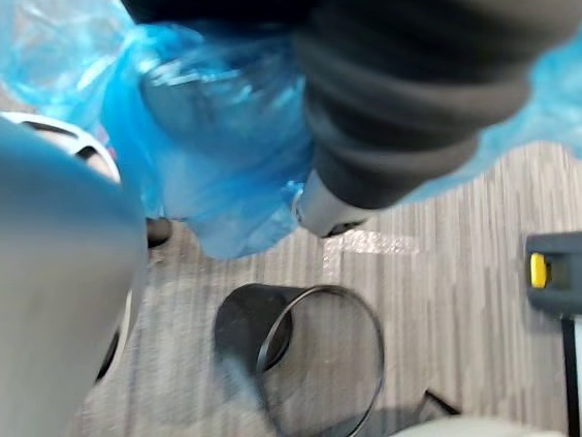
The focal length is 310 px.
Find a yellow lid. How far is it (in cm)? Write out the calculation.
Location: (537, 261)
Edges: (538, 253), (538, 287)
Apparent size = 287 - 253 = 34 px
Physical size ≈ 12.1 cm
Distance = focal length * physical size / apparent size = 310 * 12.1 / 34 = 110.3 cm
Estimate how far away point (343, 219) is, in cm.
9.6
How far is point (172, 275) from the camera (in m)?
0.577
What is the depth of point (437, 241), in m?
1.010
